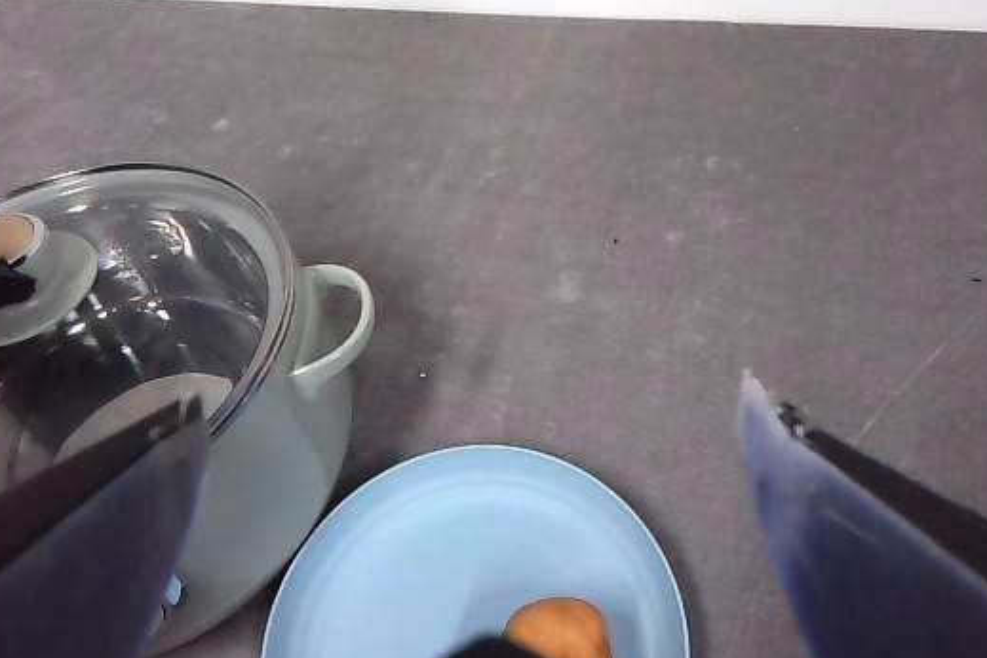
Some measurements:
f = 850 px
Which is closest to the pincers, the plate @ <426, 558> or the potato @ <563, 649>?
A) the potato
B) the plate
Answer: A)
Which ways, and how much each, should the gripper shift so its fingertips land on the lidded steamer @ <284, 466>?
A) right by 9.3 cm, then up by 17.4 cm, then forward by 23.4 cm
B) right by 9.3 cm, then down by 17.4 cm, then forward by 23.4 cm
C) left by 9.3 cm, then down by 17.4 cm, then forward by 23.4 cm
D) left by 9.3 cm, then up by 17.4 cm, then forward by 23.4 cm
Answer: C)
